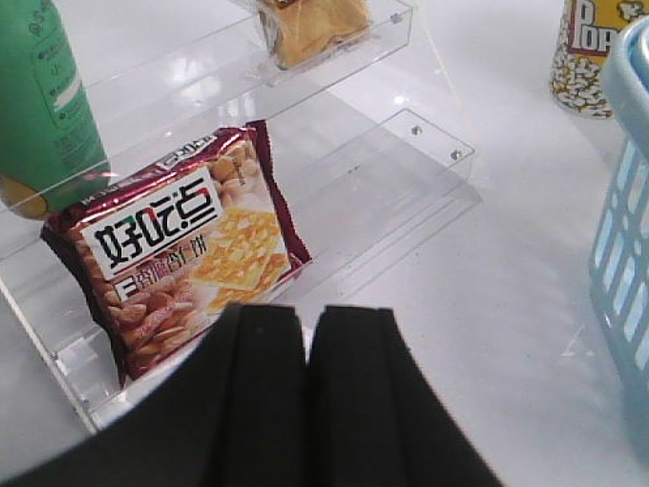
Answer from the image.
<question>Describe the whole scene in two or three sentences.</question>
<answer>A maroon packet with Chinese lettering and pictures of nuts and crackers lies in a clear plastic tray on a pale surface. A green container stands at the left, another wrapped snack sits at the top, and a popcorn-patterned container and a light blue basket are at the right. The gripper's dark fingers reach in from the bottom edge.</answer>
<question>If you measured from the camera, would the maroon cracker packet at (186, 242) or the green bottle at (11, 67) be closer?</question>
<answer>The green bottle.</answer>
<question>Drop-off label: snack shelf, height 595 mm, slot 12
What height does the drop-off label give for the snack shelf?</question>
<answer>595 mm</answer>
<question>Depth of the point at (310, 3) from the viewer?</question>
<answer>16.8in.</answer>
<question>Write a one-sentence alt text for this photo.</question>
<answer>A gripper's dark fingers point toward a maroon snack packet in a clear plastic tray, with a green container and a light blue basket nearby.</answer>
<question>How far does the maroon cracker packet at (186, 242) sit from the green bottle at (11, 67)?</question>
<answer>5.3in.</answer>
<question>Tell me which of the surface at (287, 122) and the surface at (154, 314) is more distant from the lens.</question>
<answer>The surface at (287, 122).</answer>
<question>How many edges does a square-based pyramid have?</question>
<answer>Eight edges</answer>
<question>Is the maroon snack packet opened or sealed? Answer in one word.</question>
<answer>Sealed</answer>
